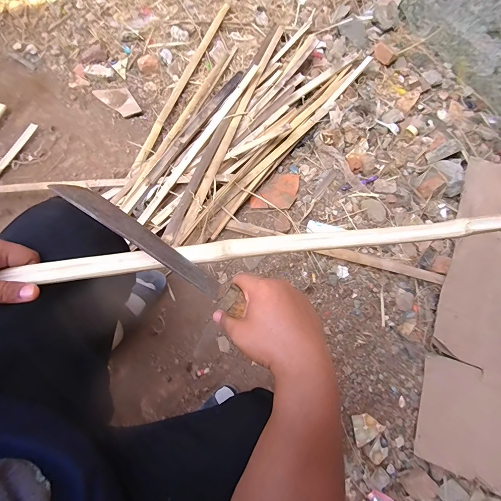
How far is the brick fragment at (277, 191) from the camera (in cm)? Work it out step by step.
Endpoints: (250, 198), (296, 198)
Real span ≈ 14.1 cm
Apparent span = 296 − 250 = 46 px
Focal length ≈ 290 px
Distance = focal length × real span / apparent span = 290 × 14.1 / 46 = 88.9 cm
